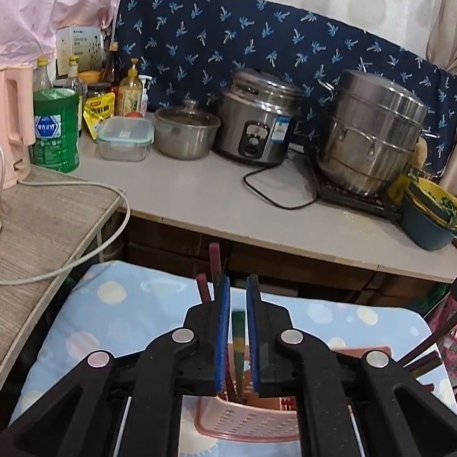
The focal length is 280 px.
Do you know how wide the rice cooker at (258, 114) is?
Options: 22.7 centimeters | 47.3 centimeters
22.7 centimeters
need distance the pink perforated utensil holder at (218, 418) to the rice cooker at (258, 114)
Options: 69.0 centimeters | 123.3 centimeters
69.0 centimeters
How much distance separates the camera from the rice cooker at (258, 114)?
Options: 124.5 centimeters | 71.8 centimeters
71.8 centimeters
